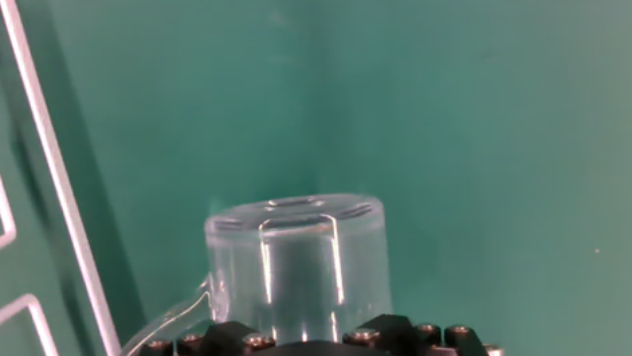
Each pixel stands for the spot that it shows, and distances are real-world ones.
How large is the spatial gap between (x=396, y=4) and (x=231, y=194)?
118mm

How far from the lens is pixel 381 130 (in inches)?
11.36

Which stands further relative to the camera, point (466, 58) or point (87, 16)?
point (466, 58)

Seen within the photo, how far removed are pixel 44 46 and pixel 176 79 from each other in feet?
0.191

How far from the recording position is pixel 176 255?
28.5 cm

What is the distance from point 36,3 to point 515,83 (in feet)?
0.731

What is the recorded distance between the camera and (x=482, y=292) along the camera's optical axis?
11.90 inches

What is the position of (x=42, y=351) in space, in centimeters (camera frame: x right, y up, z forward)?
(-12.7, -8.0, 28.3)

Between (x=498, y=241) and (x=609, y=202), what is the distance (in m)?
0.060

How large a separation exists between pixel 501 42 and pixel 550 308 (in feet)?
0.442

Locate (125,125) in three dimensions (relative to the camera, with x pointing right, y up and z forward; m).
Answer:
(-0.087, 0.024, 0.276)

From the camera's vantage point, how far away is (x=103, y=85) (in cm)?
27.3

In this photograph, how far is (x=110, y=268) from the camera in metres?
0.282

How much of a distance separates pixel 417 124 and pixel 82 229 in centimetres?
16.4

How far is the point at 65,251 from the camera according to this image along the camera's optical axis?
279 millimetres

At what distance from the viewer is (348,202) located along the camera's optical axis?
0.285 metres

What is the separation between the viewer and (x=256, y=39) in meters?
0.277

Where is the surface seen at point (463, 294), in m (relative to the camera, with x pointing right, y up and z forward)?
(0.073, -0.058, 0.301)

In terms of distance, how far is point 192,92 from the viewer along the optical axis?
0.277m

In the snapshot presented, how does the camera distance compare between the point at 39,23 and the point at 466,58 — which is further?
the point at 466,58
